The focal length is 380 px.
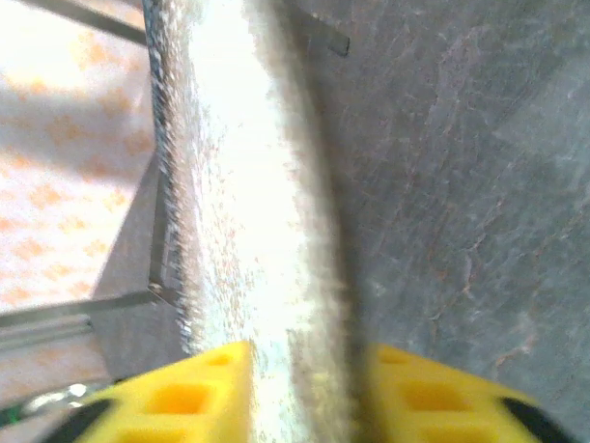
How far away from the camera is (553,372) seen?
303 millimetres

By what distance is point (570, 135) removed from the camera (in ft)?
0.962

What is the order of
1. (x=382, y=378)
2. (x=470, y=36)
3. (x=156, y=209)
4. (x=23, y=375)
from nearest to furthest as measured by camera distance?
(x=382, y=378), (x=470, y=36), (x=156, y=209), (x=23, y=375)

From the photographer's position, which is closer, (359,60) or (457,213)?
(457,213)

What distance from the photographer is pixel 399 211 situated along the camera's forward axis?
1.287 feet

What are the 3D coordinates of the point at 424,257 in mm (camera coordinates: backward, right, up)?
(-375, 129, -36)

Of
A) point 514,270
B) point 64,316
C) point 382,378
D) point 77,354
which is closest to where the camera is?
point 382,378

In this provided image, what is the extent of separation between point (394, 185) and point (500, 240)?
116 millimetres

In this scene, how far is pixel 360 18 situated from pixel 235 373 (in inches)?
17.44

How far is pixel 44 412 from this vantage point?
1.053 ft

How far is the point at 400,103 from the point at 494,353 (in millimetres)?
258

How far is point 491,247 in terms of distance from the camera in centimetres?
33.3

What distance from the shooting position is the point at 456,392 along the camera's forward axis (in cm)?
6.7

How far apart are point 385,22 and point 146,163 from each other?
53.7cm

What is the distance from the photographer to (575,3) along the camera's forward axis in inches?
11.44

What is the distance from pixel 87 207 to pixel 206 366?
2.572ft

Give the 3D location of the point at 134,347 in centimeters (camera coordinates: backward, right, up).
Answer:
(-78.9, -33.2, -26.2)

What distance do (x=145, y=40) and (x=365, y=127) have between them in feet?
1.110

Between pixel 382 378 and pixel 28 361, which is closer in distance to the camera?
pixel 382 378

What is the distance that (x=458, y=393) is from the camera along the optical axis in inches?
2.61

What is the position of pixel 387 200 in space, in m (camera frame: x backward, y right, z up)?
(-0.401, 0.099, 0.023)

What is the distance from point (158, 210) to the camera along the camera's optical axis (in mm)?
608

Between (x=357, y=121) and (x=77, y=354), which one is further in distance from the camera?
(x=77, y=354)
